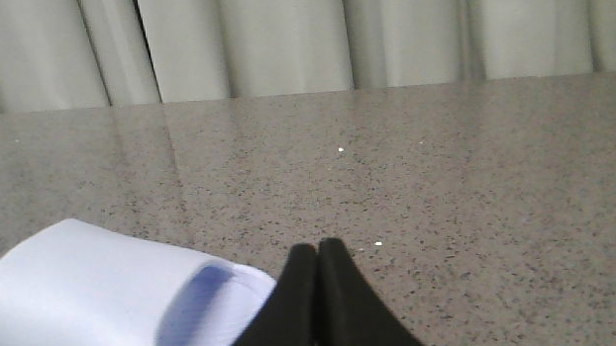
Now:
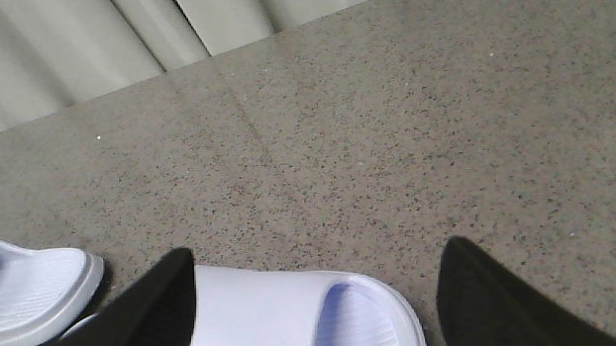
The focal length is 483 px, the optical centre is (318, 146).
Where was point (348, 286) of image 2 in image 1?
[231, 276]
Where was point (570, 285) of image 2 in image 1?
[452, 316]
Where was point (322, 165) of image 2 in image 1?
[239, 194]
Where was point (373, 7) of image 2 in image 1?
[327, 97]
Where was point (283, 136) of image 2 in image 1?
[209, 168]
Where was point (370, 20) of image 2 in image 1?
[322, 104]
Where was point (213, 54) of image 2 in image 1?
[165, 101]
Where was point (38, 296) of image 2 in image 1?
out of view
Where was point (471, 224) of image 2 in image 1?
[370, 258]
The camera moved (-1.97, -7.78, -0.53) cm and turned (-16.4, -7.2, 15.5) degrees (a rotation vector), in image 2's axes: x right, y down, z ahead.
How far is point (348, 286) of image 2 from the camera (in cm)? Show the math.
Match in image 1: (231, 276)
Lens distortion: small
With the camera's turn undone = (231, 276) rotated by (16.4, 7.2, -15.5) degrees = (312, 145)
Disparity in y = 145 − 286 = -141 px
Pixels from centre = 145 − 146 = -1 px
Depth = (focal length × move down − pixels from centre × move ahead) / disparity = (483 × (-7.78) − (-1) × (-0.53)) / (-141) = (-3757.74 − 0.53) / (-141) = -3758.27 / (-141) = 26.7 cm
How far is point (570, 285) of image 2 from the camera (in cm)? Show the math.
Match in image 1: (452, 316)
Lens distortion: small
With the camera's turn undone = (452, 316) rotated by (16.4, 7.2, -15.5) degrees = (535, 128)
Disparity in y = 128 − 285 = -157 px
Pixels from centre = 128 − 146 = -18 px
Depth = (focal length × move down − pixels from centre × move ahead) / disparity = (483 × (-7.78) − (-18) × (-0.53)) / (-157) = (-3757.74 − 9.54) / (-157) = -3767.28 / (-157) = 24.0 cm
